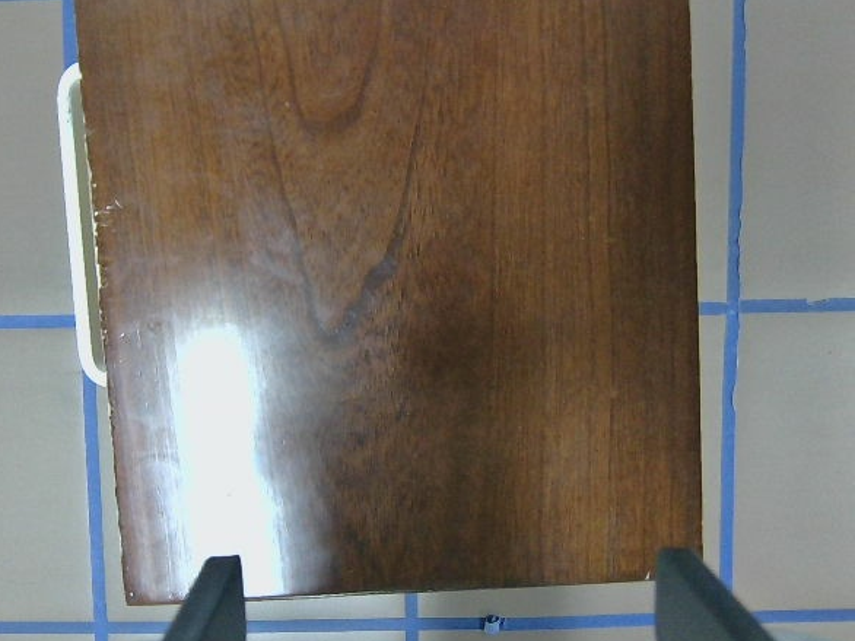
Work out how the tool tip must move in its own frame to touch the box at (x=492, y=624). [cm]

Right by 6.2 centimetres, then down by 21.3 centimetres, then forward by 34.0 centimetres

Estimate the distance from the camera to the pale handle. [cm]

38.0 centimetres

From the wrist cam's point of view, where is the pale handle relative to the gripper's aim, horizontally and vertically? [cm]

Left by 19.2 centimetres, then up by 9.1 centimetres

